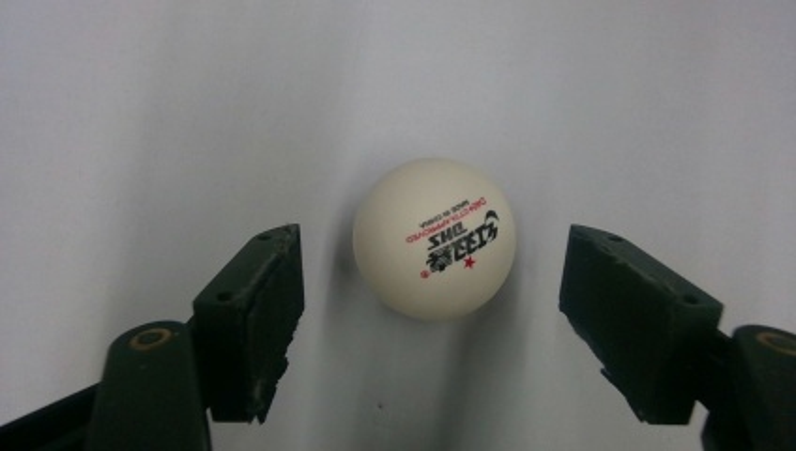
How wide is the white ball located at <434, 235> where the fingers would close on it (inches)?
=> I'd put it at 1.5 in.
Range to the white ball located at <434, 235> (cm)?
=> Depth: 8.7 cm.
